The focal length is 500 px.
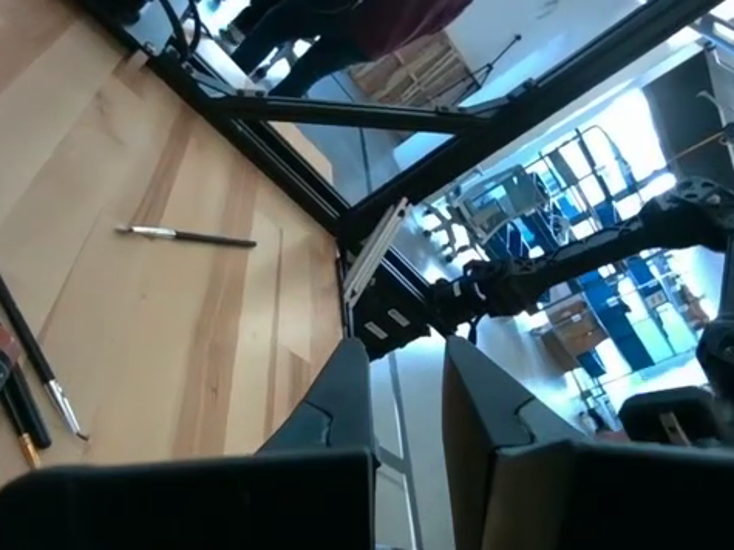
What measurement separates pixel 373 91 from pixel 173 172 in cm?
472.1

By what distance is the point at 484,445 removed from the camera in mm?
62

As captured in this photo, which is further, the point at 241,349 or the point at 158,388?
the point at 241,349

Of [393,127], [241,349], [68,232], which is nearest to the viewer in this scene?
[68,232]

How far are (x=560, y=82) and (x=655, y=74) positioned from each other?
4.68 m

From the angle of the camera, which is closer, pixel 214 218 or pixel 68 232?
pixel 68 232

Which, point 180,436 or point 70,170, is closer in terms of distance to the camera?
point 180,436

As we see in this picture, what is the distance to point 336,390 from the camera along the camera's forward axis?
0.259 feet

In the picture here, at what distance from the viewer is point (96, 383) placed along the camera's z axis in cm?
27.7

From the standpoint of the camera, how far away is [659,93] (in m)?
4.52

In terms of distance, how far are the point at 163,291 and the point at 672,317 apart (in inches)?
210.48

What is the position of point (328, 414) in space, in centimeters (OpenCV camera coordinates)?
(-0.6, 2.0, 7.0)

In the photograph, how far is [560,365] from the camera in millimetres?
5028

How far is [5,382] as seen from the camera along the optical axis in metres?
0.21

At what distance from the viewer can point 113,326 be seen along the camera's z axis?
30.6 cm

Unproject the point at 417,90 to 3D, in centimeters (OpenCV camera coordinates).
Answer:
(48.5, -176.8, 482.2)

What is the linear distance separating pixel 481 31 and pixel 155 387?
15.393ft

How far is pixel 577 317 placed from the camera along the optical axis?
4988 mm

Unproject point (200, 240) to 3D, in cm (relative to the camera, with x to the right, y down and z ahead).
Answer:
(-14.2, -2.9, 42.1)

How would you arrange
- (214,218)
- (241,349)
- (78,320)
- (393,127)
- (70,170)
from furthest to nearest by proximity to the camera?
(393,127), (214,218), (241,349), (70,170), (78,320)

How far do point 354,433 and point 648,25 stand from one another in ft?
1.94

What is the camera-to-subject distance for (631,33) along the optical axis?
51.2cm

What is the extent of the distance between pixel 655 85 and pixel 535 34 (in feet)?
4.04
